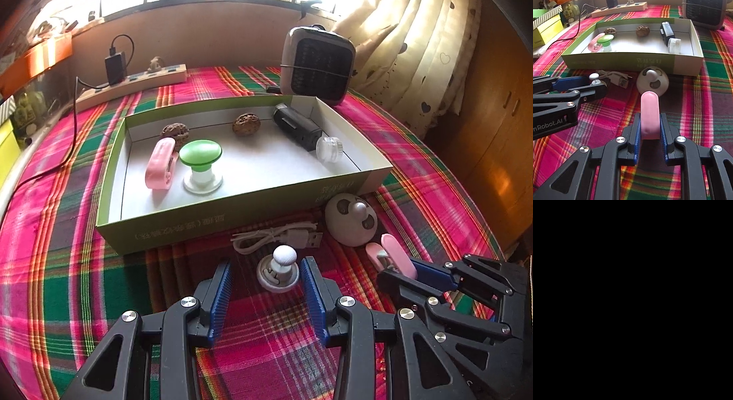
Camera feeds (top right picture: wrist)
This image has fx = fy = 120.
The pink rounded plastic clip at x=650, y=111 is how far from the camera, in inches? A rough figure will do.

4 in

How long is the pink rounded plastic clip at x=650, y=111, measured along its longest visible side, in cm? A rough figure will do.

5 cm

